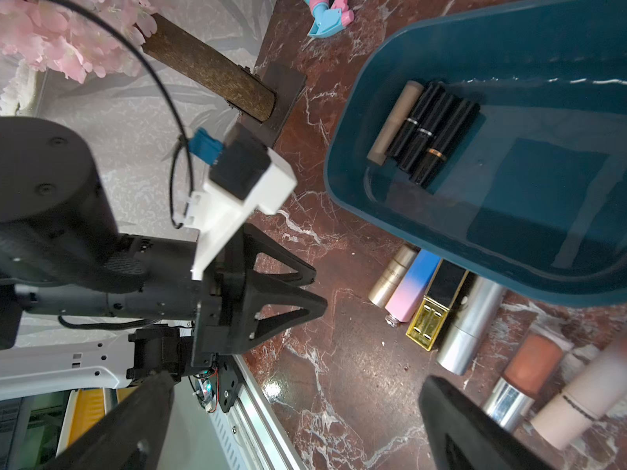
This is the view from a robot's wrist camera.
Query: In this image, which is closer: pixel (x=7, y=206) or pixel (x=330, y=180)?
Result: Pixel (x=7, y=206) is the nearer one.
Query: Now find how far pixel (x=560, y=452) is from pixel (x=384, y=357). In metres, please. A rough figure will do.
Result: The distance is about 0.13 meters.
Query: Where along the depth axis is pixel (x=116, y=30), counting from the camera? In metres, please. A rough figure will do.
Result: Estimated at 0.29 meters.
Query: Give me the range from the camera to pixel (x=384, y=357). In metres, please. A rough figure will do.
Result: Somewhere near 0.28 meters.
Query: Next: depth of pixel (x=33, y=99) minus depth of pixel (x=560, y=452). In metres, please. A rough figure will do.
Result: Around 0.18 meters deeper.
Query: Depth of pixel (x=395, y=288) from the viewer? In metres, please. A rough figure will do.
Result: 0.27 meters or so.
